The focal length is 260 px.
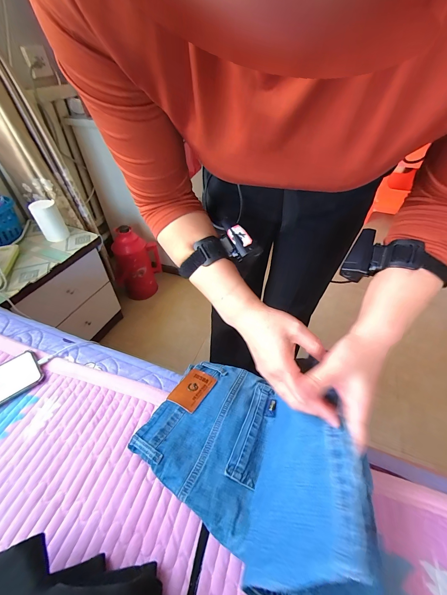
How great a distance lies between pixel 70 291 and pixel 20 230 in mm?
324

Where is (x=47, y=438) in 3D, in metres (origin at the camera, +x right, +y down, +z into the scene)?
(-0.263, 0.211, 0.385)

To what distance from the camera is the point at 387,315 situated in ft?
0.948

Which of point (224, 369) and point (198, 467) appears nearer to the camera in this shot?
point (198, 467)

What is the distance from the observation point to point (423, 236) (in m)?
0.297

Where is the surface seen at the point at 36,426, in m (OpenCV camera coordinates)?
(-0.290, 0.200, 0.400)

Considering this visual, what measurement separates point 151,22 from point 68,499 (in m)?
0.502

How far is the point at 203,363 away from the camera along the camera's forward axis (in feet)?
1.607

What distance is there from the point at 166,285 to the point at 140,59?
1214 millimetres

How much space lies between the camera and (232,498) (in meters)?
0.327

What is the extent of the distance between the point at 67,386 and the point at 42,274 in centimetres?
47.8

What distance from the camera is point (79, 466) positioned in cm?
36.1

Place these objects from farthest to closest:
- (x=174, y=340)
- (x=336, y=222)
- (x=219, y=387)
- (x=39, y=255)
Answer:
(x=174, y=340) → (x=39, y=255) → (x=336, y=222) → (x=219, y=387)

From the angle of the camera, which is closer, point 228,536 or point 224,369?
point 228,536

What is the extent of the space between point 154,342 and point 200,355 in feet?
0.713

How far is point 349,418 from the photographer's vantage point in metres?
0.268

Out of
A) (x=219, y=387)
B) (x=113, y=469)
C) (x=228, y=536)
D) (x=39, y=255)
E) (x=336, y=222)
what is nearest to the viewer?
(x=228, y=536)

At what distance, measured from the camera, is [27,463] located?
14.28 inches

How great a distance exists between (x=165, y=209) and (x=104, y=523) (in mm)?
401

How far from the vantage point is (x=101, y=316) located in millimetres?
1051

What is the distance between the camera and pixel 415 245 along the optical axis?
11.64 inches

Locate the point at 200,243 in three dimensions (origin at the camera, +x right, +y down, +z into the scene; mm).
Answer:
(-29, -69, 332)

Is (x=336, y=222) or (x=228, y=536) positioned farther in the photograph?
(x=336, y=222)
